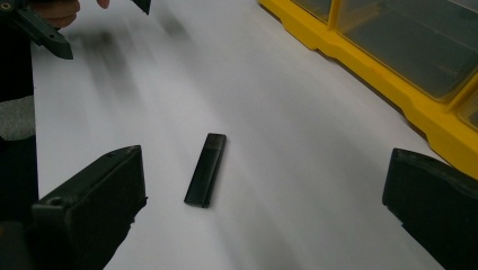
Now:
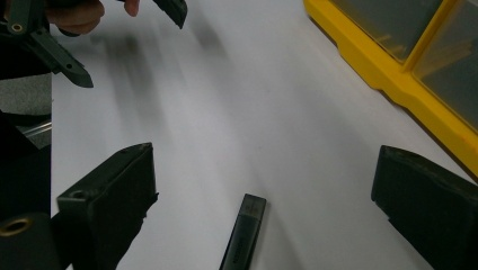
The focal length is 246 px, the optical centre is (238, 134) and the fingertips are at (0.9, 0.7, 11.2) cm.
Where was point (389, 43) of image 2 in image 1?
[319, 11]
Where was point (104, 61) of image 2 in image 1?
[81, 52]
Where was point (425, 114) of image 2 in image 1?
[349, 59]
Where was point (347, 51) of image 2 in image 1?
[289, 23]
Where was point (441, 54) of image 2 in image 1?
[355, 15]
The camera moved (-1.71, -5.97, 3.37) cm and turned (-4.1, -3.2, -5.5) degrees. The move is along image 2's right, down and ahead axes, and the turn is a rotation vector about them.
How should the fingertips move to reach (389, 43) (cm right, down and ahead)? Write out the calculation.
In image 1: (319, 11)
Lens distortion: small
Without the rotation = (319, 11) rotated by (4.1, 3.2, 5.5) degrees = (351, -5)
Disparity in y = -5 - 43 = -48 px
Pixels from centre = -5 - 134 = -139 px
Depth = (focal length × move down - pixels from centre × move ahead) / disparity = (246 × (-5.97) - (-139) × 3.37) / (-48) = (-1468.62 - (-468.43)) / (-48) = -1000.19 / (-48) = 20.8 cm
Right of the camera ≈ 12.9 cm
Down from the camera ≈ -7.9 cm
From the fingertips = (right, down, depth) - fingertips = (12.9, -7.9, 20.8) - (0.9, 0.7, 11.2) = (12.0, -8.6, 9.6) cm
Between the fingers? no
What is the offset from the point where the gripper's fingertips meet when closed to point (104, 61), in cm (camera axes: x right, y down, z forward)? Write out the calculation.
In image 1: (81, 52)
Lens distortion: small
Without the rotation = (81, 52) rotated by (4.1, 3.2, 5.5) degrees = (105, 21)
Disparity in y = 21 - 61 = -40 px
Pixels from centre = 21 - 134 = -113 px
Depth = (focal length × move down - pixels from centre × move ahead) / disparity = (246 × (-5.97) - (-113) × 3.37) / (-40) = (-1468.62 - (-380.81)) / (-40) = -1087.81 / (-40) = 27.2 cm
Right of the camera ≈ -15.0 cm
Down from the camera ≈ -8.2 cm
From the fingertips = (right, down, depth) - fingertips = (-15.0, -8.2, 27.2) - (0.9, 0.7, 11.2) = (-15.9, -8.9, 16.0) cm
Between the fingers? no
